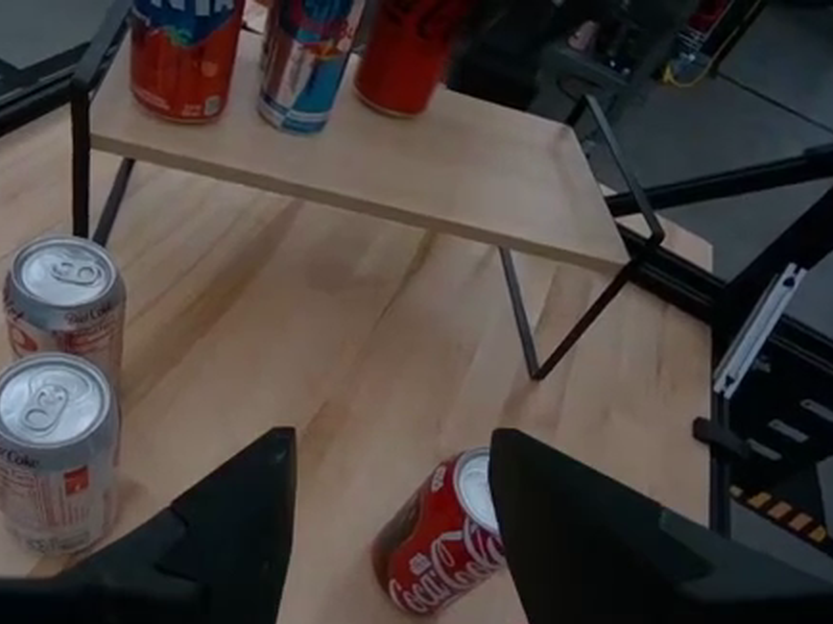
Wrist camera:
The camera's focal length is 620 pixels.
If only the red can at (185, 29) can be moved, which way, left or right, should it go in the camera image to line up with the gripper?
right
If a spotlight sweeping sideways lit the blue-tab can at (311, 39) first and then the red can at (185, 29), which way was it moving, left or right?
left
